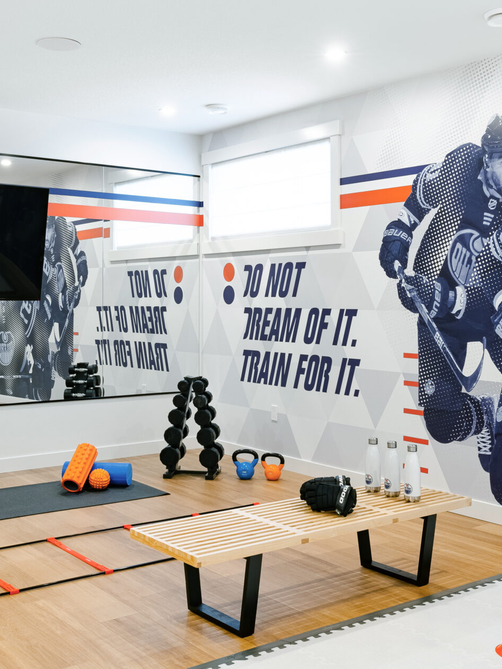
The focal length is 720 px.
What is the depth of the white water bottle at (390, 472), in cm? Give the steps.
Opposite edges: (391, 440), (391, 496)
Real size ≈ 27.2 cm
Size in pixels = 496 − 440 = 56 px
Depth = focal length × real size ÷ size in pixels = 720 × 27.2 ÷ 56 = 349.7 cm
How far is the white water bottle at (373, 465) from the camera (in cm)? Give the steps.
Opposite edges: (373, 437), (373, 492)
Real size ≈ 27.7 cm
Size in pixels = 492 − 437 = 55 px
Depth = focal length × real size ÷ size in pixels = 720 × 27.7 ÷ 55 = 362.6 cm
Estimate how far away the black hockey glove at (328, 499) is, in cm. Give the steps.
Opposite edges: (300, 489), (356, 500)
Real size ≈ 25.5 cm
Size in pixels = √((356 − 300)² + (500 − 489)²) = 57 px
Depth = focal length × real size ÷ size in pixels = 720 × 25.5 ÷ 57 = 322.1 cm
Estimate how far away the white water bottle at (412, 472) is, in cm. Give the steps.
Opposite edges: (411, 443), (412, 502)
Real size ≈ 27.7 cm
Size in pixels = √((412 − 411)² + (502 − 443)²) = 59 px
Depth = focal length × real size ÷ size in pixels = 720 × 27.7 ÷ 59 = 338.0 cm
